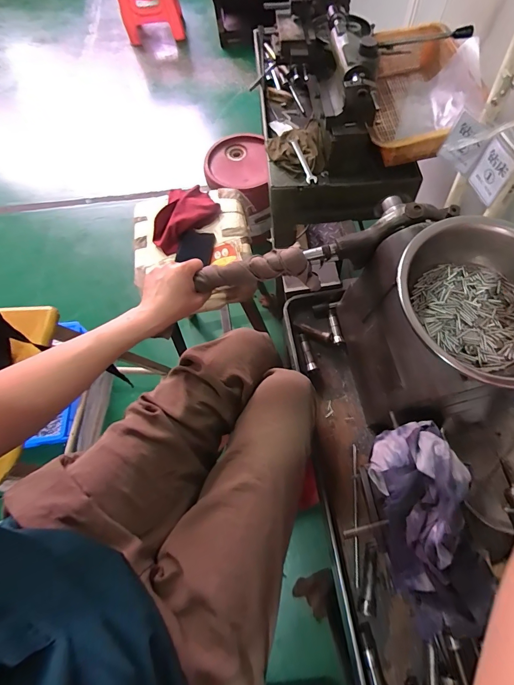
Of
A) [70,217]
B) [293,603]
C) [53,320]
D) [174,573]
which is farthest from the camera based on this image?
[70,217]

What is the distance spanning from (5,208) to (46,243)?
0.308m

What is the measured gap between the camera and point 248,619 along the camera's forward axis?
0.404 meters

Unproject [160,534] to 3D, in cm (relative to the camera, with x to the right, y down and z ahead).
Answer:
(-11.4, 23.2, 47.9)

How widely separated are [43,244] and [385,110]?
65.72 inches

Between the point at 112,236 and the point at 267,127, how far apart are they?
107.6 centimetres

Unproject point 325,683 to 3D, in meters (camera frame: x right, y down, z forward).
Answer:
(0.186, 0.861, 0.996)

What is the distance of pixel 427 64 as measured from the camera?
84.4 cm

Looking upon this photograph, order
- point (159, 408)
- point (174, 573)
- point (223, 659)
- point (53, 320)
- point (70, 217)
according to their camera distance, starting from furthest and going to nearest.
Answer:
point (70, 217) > point (53, 320) > point (159, 408) > point (174, 573) > point (223, 659)

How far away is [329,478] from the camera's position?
0.609 meters

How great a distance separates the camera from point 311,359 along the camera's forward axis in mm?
645

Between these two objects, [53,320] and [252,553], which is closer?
[252,553]

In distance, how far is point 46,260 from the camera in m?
1.719

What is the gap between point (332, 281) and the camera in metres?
0.674

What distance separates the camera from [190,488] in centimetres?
50.9

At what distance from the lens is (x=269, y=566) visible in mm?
436

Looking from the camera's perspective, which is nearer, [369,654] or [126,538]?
[126,538]

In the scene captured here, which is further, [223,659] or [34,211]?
[34,211]

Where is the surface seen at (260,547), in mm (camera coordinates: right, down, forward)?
(9, 228, 430)

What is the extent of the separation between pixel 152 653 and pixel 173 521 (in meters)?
0.150

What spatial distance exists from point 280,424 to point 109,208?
5.421 ft

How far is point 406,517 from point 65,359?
39.2 cm

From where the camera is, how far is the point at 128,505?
468 mm
